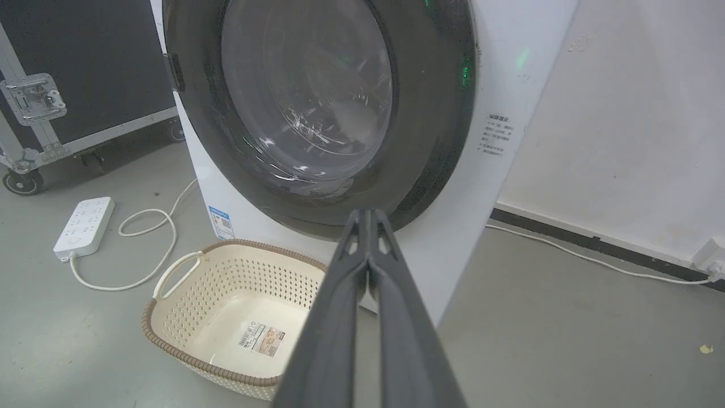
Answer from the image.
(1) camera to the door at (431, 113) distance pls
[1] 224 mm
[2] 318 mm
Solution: [2]
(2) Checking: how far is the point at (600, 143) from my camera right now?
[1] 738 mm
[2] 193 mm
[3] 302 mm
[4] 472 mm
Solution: [1]
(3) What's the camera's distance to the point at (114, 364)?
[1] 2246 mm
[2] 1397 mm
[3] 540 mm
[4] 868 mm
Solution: [3]
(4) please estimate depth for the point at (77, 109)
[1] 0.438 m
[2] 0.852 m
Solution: [2]
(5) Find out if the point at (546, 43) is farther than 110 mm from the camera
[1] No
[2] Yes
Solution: [2]
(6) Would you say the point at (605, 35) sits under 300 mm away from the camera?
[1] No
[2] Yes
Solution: [1]
